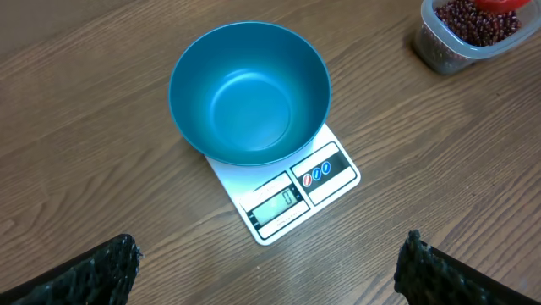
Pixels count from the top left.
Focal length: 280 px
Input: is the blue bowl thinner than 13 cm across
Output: no
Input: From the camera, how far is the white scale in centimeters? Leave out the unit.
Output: 33.1
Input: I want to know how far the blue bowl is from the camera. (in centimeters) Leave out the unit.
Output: 35.4
